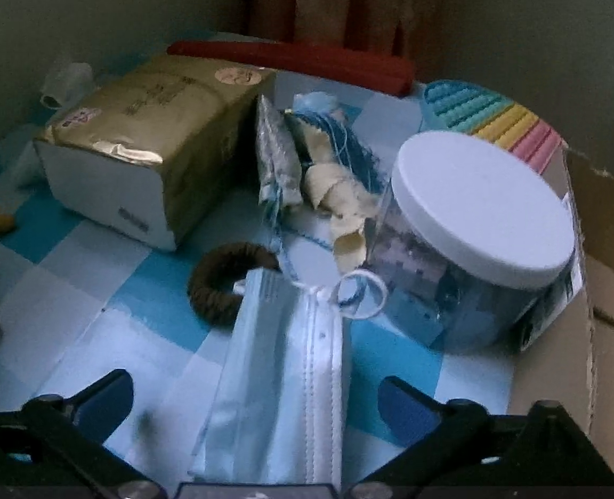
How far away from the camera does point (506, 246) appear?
0.146 meters

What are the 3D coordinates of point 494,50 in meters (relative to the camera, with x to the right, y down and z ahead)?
(0.505, -0.529, 0.873)

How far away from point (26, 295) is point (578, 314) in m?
0.262

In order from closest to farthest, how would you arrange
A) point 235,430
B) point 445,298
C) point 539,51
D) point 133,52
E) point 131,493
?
point 131,493
point 235,430
point 445,298
point 133,52
point 539,51

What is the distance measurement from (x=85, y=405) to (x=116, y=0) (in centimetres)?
41.6

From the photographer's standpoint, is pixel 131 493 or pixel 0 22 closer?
pixel 131 493

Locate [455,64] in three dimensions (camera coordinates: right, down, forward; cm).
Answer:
(41.4, -50.6, 95.2)

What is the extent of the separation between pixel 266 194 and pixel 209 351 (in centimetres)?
9.0

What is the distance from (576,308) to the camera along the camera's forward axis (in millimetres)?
139

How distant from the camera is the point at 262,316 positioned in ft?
0.456

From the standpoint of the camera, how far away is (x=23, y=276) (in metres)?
0.178

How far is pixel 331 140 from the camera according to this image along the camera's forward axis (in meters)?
0.242

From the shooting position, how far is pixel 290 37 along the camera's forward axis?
568mm

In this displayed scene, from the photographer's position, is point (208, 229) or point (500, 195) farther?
point (208, 229)

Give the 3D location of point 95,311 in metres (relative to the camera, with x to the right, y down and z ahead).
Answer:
(-0.103, 0.029, 0.172)

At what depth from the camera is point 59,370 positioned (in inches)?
5.84

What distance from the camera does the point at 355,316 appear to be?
0.193 m

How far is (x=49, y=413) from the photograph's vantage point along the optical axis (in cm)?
7.7

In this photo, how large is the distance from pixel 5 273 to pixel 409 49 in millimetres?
754

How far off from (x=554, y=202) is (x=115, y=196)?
22.4 centimetres

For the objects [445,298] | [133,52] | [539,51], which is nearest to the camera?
[445,298]

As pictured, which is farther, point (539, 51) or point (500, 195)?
point (539, 51)

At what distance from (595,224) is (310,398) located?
25.2 centimetres
